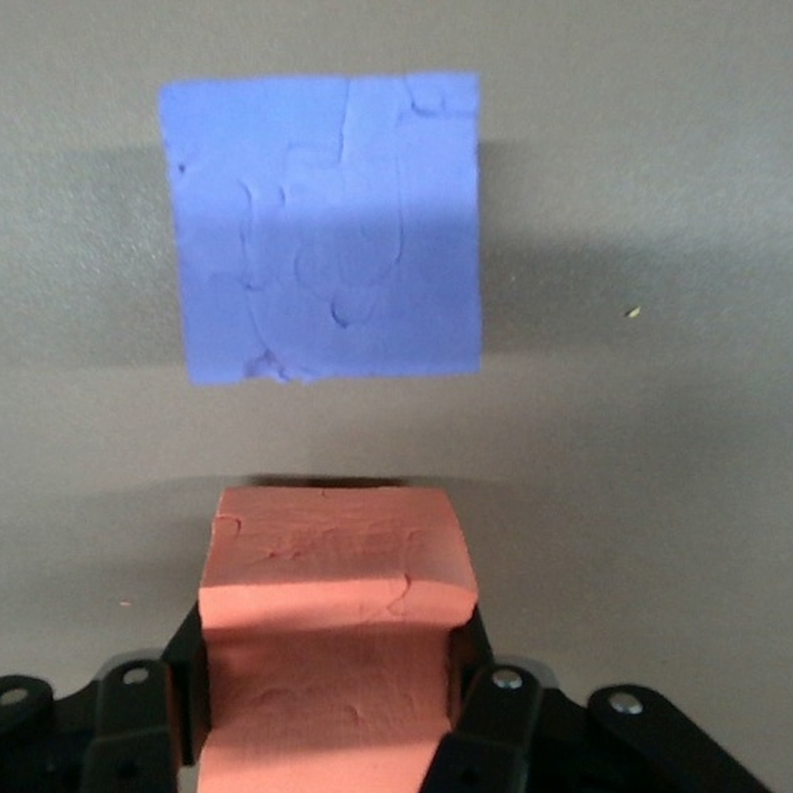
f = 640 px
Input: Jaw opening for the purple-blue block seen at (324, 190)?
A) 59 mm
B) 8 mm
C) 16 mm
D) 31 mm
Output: A
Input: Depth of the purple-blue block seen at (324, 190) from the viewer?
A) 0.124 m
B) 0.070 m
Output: A
